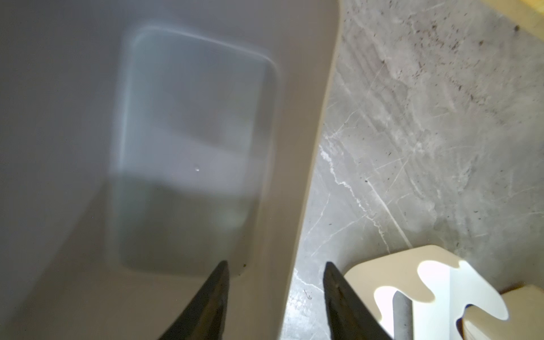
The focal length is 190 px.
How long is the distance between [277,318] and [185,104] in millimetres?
139

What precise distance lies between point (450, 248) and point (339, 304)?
0.662 feet

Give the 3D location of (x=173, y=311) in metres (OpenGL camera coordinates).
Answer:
(-0.068, -0.094, -0.130)

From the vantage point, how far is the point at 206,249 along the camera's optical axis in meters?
0.16

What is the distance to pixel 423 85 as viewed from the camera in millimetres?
168

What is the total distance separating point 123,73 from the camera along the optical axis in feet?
0.44

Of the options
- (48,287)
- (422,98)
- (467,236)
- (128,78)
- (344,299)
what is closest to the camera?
(344,299)

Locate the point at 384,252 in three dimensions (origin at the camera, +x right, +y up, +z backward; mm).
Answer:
(108, -80, -185)

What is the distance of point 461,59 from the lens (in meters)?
0.17

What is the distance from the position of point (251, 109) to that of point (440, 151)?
180 mm

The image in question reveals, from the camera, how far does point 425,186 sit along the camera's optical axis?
18.1 centimetres

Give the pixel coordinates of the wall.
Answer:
(308, 147)

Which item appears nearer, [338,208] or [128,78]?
[128,78]

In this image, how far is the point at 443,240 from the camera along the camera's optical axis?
7.58 inches

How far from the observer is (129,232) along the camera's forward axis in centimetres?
15.0

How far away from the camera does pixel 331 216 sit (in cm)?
17.2

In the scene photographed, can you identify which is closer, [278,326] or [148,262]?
[278,326]

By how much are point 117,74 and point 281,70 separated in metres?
0.12
